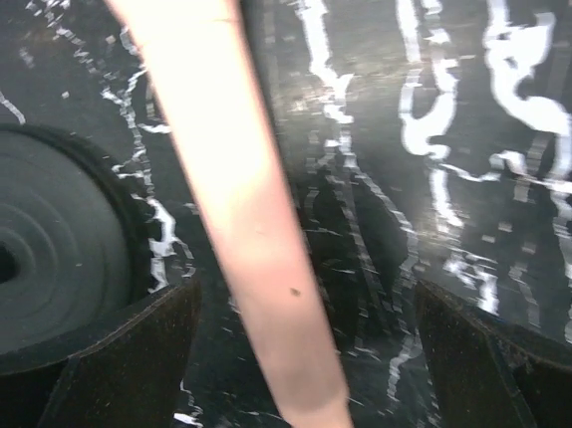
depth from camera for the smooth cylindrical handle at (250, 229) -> around 139 mm
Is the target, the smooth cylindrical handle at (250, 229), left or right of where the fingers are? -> left
